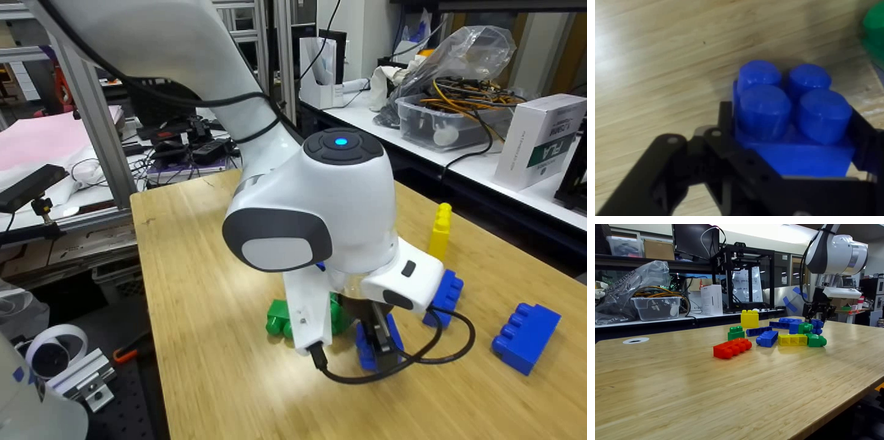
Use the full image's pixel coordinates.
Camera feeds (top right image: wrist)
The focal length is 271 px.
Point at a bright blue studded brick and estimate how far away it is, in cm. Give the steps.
Position in the image: (798, 157)
Edge pixels: (735, 118), (848, 118)
Apparent size = 848 - 735 = 113 px
Real size ≈ 5.7 cm
Depth = focal length · real size / apparent size = 271 · 5.7 / 113 = 13.7 cm
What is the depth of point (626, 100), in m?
0.191
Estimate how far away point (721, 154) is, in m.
0.103
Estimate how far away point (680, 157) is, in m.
0.107
